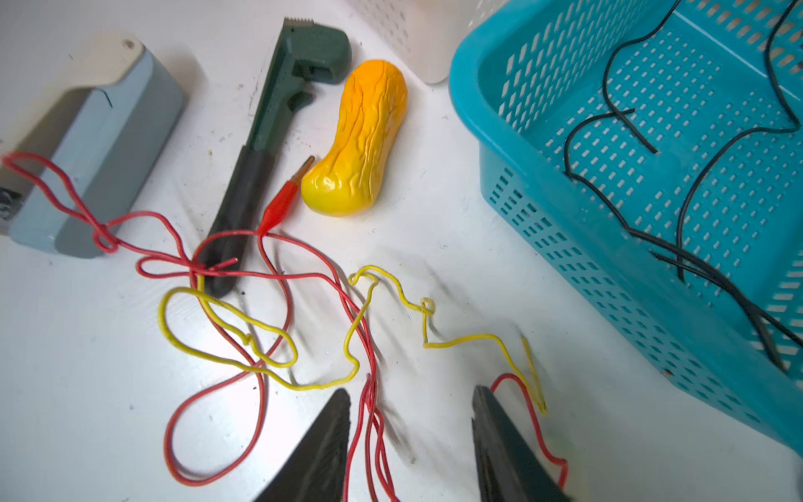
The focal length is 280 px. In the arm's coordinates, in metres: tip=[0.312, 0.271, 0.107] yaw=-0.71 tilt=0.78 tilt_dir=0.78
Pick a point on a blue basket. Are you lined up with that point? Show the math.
Blue basket: pixel (528, 65)
Spot straight below the gripper: (397, 371)
Offset right in the picture ≈ 0.072 m
Offset up in the picture ≈ 0.161 m
Picture right, in the arm's axes = (cos(yaw), sin(yaw)) = (cos(-0.71), sin(-0.71)) = (0.758, -0.652)
Picture up, in the arm's axes = (-sin(yaw), cos(yaw)) = (0.652, 0.758)
Move = offset right * picture right + offset up * picture up = 0.072 * (0.758, -0.652) + 0.161 * (0.652, 0.758) = (0.160, 0.075) m
Goal = tip + move = (0.312, 0.271) + (0.160, 0.075) = (0.472, 0.346) m
Length of the move = sqrt(0.160^2 + 0.075^2) = 0.177 m
Lined up (within 0.02 m)? 0.177 >= 0.02, so no
